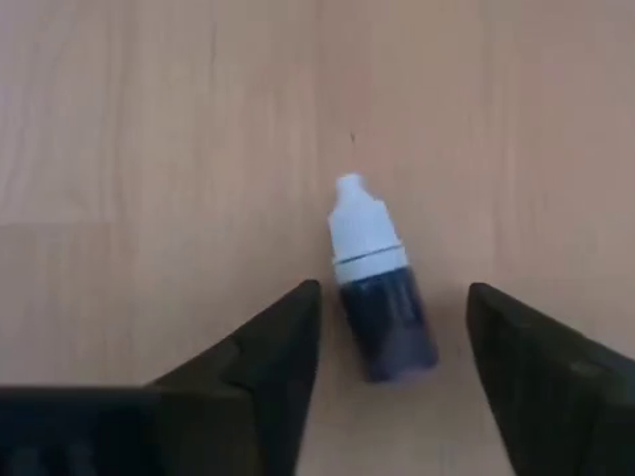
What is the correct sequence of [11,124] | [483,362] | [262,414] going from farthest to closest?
[11,124]
[483,362]
[262,414]

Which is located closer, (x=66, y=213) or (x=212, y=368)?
(x=212, y=368)

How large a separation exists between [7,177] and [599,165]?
152 millimetres

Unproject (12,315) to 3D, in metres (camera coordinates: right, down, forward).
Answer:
(-0.071, 0.018, 0.105)

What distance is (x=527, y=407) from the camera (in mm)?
72

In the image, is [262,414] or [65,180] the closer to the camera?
[262,414]

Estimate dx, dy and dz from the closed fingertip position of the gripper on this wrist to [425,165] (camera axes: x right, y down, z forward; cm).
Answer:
(0.9, -3.7, 0.3)

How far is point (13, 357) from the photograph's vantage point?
104 mm

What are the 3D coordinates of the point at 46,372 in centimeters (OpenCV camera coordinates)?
(-6.2, 3.1, 10.4)

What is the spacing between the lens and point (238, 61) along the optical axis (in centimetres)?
11.4

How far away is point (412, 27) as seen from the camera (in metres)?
0.116

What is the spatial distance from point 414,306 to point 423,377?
0.019 meters

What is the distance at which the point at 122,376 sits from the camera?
0.341ft

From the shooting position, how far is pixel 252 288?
10.7cm

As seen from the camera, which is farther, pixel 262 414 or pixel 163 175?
pixel 163 175

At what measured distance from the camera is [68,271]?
107 millimetres

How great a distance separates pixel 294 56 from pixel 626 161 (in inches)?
3.76

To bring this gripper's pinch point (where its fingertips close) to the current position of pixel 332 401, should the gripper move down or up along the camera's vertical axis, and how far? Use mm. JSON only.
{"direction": "down", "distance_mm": 21}

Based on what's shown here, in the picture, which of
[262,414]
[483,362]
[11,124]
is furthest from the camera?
[11,124]

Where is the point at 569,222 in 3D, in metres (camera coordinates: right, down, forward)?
(0.068, -0.004, 0.110)

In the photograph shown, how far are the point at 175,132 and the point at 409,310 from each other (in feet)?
0.238

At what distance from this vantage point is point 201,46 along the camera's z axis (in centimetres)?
11.4

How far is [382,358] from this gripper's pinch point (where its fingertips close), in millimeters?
14

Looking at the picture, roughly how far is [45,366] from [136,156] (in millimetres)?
54

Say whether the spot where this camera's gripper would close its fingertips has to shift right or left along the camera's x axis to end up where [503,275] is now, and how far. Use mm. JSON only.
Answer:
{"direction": "right", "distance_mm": 29}

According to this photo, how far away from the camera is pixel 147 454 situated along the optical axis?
3.8 centimetres

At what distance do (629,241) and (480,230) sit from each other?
0.137 ft
